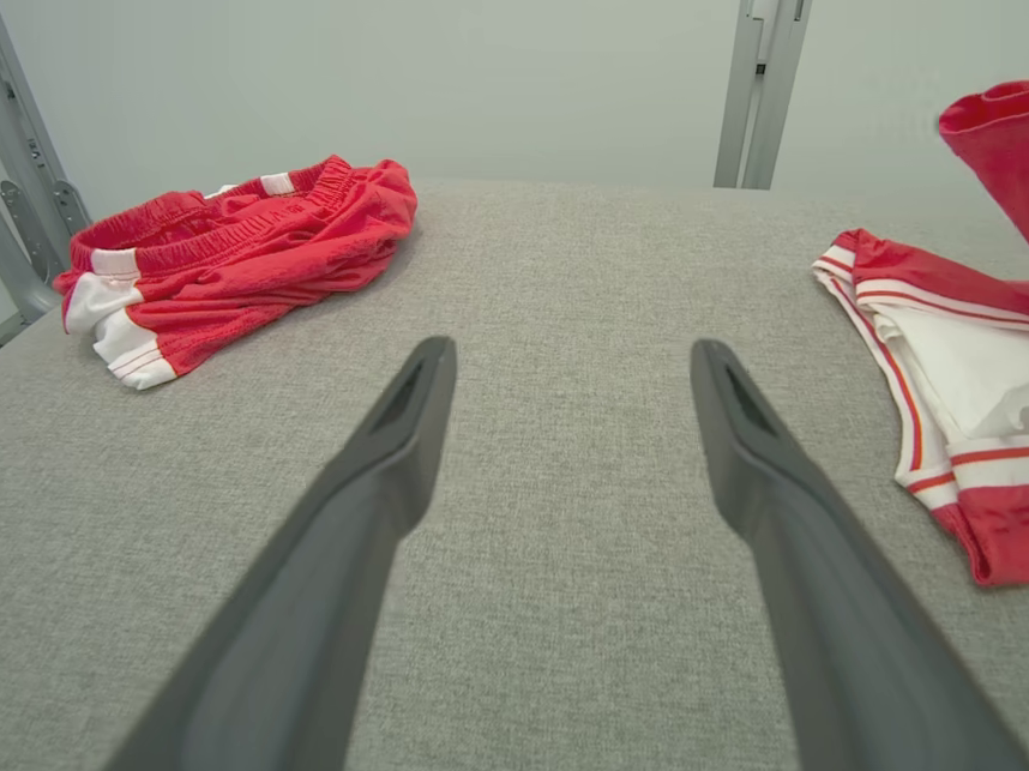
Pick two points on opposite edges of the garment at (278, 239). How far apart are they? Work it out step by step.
True span ≈ 20.6 cm
Edges: (66, 329), (409, 184)
Apparent span = √((409 − 66)² + (329 − 184)²) = 372 px
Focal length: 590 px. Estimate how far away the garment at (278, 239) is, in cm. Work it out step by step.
Depth = focal length × true span ÷ apparent span = 590 × 20.6 ÷ 372 = 32.7 cm
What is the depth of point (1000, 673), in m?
0.181
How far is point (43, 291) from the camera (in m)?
0.870
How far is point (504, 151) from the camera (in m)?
0.820
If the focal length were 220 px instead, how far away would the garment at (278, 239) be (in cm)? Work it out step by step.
Depth = focal length × true span ÷ apparent span = 220 × 20.6 ÷ 372 = 12.2 cm
